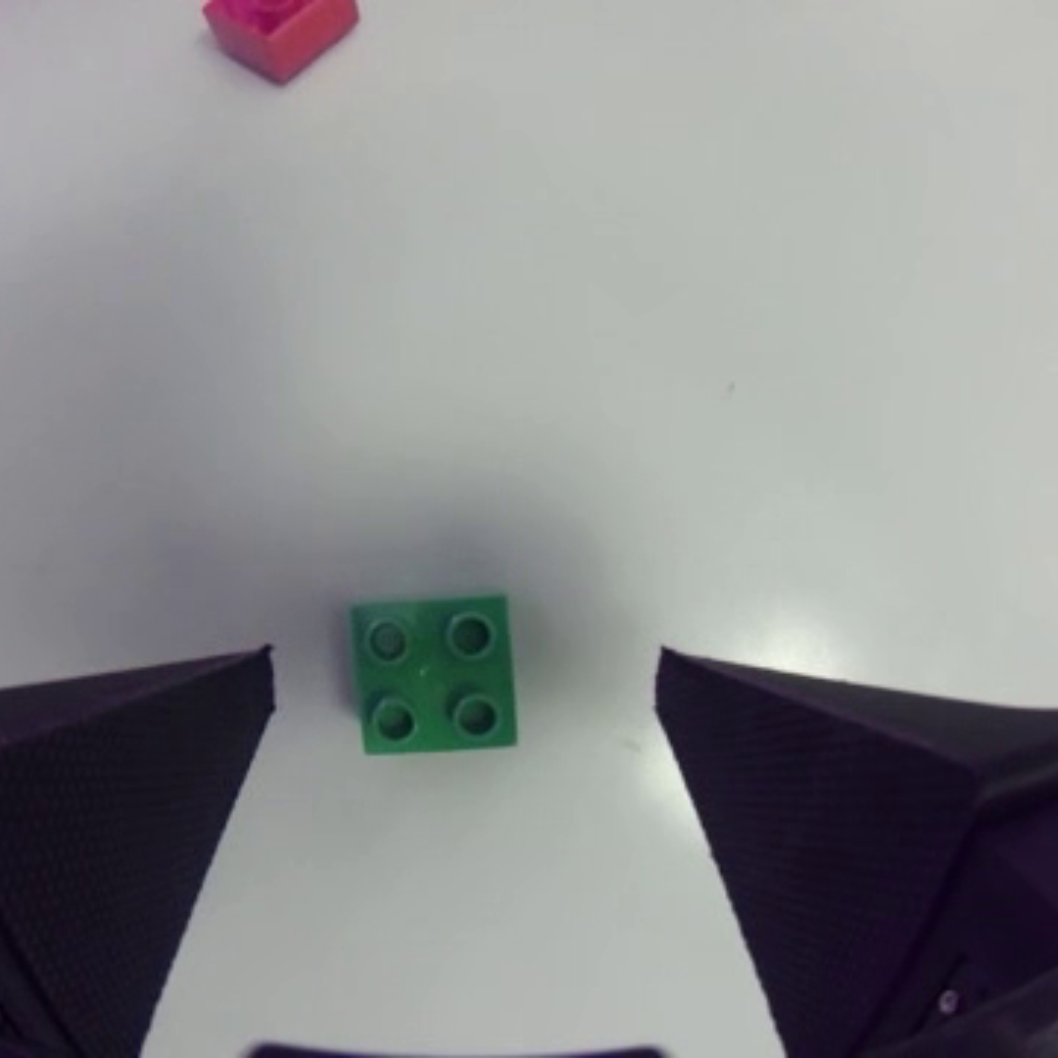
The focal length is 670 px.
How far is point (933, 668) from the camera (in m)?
0.146
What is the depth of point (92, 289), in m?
0.158
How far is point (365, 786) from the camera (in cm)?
14.6
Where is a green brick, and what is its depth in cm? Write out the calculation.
Position in the image: (436, 677)
Edges: (353, 681), (511, 670)
Apparent size = √((511 − 353)² + (681 − 670)²) = 158 px
True size ≈ 3.2 cm
Depth = focal length × true size / apparent size = 670 × 3.2 / 158 = 13.6 cm
